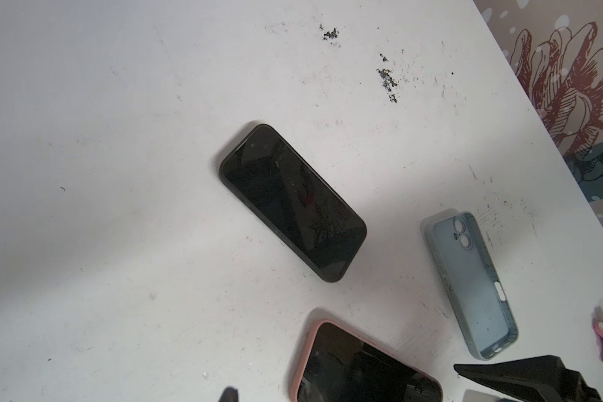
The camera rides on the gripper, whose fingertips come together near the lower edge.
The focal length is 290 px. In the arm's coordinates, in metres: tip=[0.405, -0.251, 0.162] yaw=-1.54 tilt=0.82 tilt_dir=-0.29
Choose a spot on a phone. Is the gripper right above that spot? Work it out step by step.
Phone: at (269, 176)
Going straight down, the gripper lands at: (205, 360)
Offset right in the picture ≈ 0.048 m
Offset up in the picture ≈ 0.150 m
Picture right, in the arm's axes = (cos(yaw), sin(yaw)) = (cos(-1.54), sin(-1.54)) = (0.031, -1.000)
Picture up, in the arm's axes = (-sin(yaw), cos(yaw)) = (1.000, 0.031)
Move = offset right * picture right + offset up * picture up = 0.048 * (0.031, -1.000) + 0.150 * (1.000, 0.031) = (0.151, -0.043) m
Goal = tip + move = (0.405, -0.251) + (0.151, -0.043) = (0.556, -0.294) m
Distance to move = sqrt(0.151^2 + (-0.043)^2) = 0.157 m
Lined up (within 0.02 m)? 0.157 >= 0.02, so no
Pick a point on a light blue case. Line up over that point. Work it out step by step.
Light blue case: at (455, 242)
Going straight down, the gripper lands at: (205, 360)
Offset right in the picture ≈ 0.287 m
Offset up in the picture ≈ 0.113 m
Picture right, in the arm's axes = (cos(yaw), sin(yaw)) = (cos(-1.54), sin(-1.54)) = (0.031, -1.000)
Picture up, in the arm's axes = (-sin(yaw), cos(yaw)) = (1.000, 0.031)
Move = offset right * picture right + offset up * picture up = 0.287 * (0.031, -1.000) + 0.113 * (1.000, 0.031) = (0.122, -0.283) m
Goal = tip + move = (0.405, -0.251) + (0.122, -0.283) = (0.527, -0.534) m
Distance to move = sqrt(0.122^2 + (-0.283)^2) = 0.308 m
Lined up before the move (within 0.02 m)? 0.308 >= 0.02, so no
